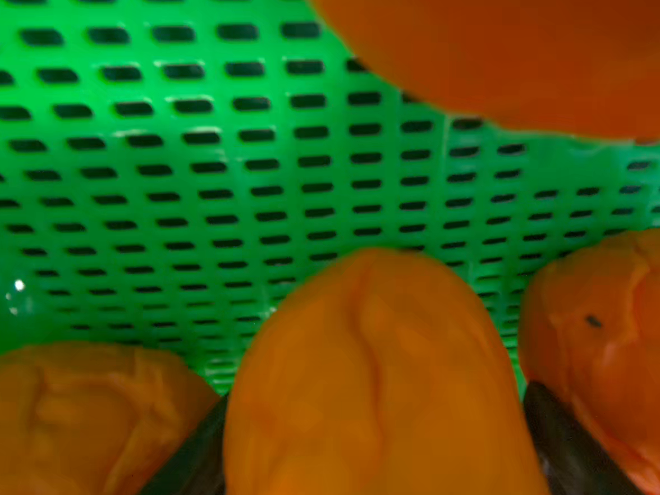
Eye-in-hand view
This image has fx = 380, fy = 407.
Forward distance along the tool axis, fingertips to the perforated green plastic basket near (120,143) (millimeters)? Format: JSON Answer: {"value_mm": 17}
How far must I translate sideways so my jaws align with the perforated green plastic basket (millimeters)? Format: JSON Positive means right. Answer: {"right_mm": -58}
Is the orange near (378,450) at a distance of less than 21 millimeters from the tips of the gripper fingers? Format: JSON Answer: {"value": false}
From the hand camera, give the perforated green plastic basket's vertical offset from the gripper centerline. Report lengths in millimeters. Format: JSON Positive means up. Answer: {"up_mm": 61}
